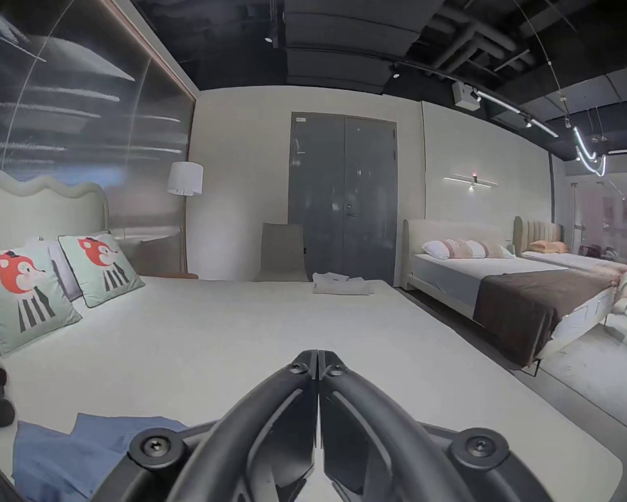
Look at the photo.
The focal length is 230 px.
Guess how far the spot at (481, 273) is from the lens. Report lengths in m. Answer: 1.57
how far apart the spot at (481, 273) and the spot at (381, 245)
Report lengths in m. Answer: 1.55
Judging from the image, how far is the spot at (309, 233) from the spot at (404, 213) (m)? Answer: 1.33
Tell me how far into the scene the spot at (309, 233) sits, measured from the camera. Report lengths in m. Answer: 2.94
